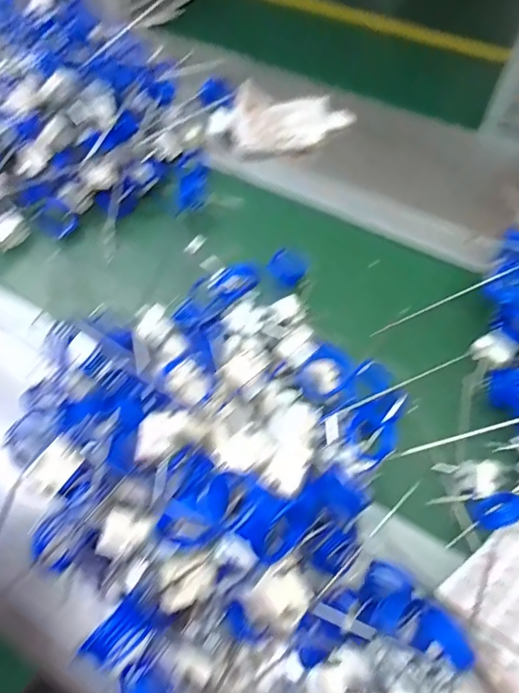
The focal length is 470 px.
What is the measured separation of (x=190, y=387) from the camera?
0.375m

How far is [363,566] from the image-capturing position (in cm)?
41.7

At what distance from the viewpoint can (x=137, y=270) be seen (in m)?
0.774

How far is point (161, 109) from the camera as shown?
691 millimetres

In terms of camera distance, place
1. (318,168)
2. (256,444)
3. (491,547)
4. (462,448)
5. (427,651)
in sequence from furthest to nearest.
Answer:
(318,168) → (462,448) → (491,547) → (427,651) → (256,444)

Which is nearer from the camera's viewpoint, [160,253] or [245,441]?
[245,441]

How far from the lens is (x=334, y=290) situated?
0.644 metres

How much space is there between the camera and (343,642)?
37.3 centimetres

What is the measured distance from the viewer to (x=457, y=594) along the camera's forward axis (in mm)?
401

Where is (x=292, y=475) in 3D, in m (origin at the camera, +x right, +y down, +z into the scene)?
(0.025, 0.096, 0.348)

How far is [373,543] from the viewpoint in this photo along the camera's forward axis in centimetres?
43.5

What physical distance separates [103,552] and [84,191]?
47.9 cm

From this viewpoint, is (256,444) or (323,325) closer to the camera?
(256,444)

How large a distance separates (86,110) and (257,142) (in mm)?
251

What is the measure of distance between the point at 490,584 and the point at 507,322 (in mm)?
274

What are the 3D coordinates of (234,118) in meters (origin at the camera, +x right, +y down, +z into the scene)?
(-0.039, -0.348, 0.710)

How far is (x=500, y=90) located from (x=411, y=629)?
1.790 meters

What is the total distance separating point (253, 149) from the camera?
2.373ft

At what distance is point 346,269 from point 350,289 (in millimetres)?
28

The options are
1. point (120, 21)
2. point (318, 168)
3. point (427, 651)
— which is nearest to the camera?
point (427, 651)

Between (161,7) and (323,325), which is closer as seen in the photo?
(323,325)

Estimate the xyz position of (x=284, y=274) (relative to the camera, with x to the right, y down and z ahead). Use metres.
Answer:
(0.032, -0.088, 0.576)

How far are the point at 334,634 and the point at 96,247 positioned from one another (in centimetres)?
59.2
